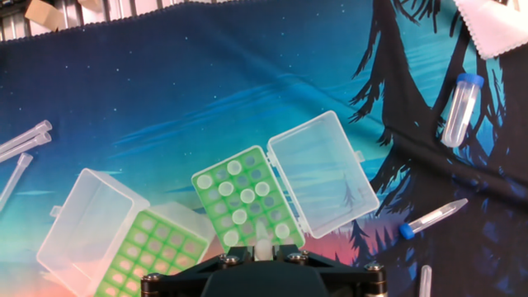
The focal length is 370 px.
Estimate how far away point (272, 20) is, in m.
0.552
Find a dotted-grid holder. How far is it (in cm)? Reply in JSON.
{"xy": [237, 186], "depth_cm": 41.1}
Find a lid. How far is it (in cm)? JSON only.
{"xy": [312, 157], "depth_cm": 54.8}
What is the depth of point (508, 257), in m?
0.545
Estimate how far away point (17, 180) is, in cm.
54.8
